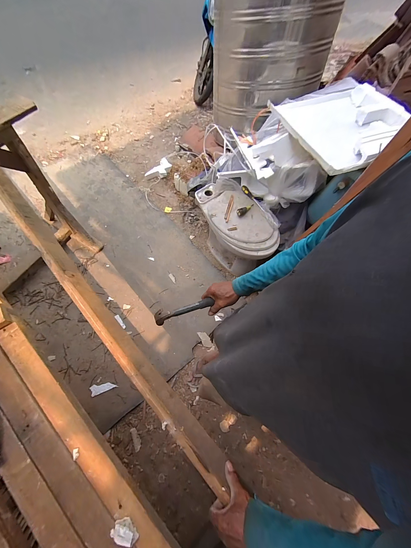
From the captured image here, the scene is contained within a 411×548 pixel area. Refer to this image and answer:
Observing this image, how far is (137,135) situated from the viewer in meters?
2.236

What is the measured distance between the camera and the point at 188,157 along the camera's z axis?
7.008 ft

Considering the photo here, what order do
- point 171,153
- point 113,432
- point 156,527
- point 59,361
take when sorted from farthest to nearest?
point 171,153 → point 59,361 → point 113,432 → point 156,527

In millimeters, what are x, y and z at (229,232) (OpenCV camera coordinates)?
(132, -222, 1227)

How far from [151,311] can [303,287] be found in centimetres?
119.8

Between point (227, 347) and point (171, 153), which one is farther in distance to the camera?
point (171, 153)

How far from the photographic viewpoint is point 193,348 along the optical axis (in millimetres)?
1267

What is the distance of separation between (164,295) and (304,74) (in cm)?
187.0

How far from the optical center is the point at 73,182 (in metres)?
1.763

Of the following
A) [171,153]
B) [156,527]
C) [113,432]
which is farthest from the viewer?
[171,153]

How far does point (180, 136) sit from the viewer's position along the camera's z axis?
2.245m

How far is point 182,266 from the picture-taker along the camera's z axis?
151.6cm

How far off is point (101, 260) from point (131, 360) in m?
1.169

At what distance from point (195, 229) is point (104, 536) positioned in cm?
163.7

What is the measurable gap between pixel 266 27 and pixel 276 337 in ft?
6.488

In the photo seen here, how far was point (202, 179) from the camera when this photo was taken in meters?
1.695

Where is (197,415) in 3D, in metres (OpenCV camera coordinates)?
(-0.052, 0.814, 1.090)

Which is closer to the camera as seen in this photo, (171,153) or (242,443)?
(242,443)

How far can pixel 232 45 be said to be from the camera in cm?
155.7

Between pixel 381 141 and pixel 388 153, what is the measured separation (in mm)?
314

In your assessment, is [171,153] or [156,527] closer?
[156,527]

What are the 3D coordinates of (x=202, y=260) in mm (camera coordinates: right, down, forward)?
(-34, -84, 1569)

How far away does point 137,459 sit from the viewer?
98.7 centimetres
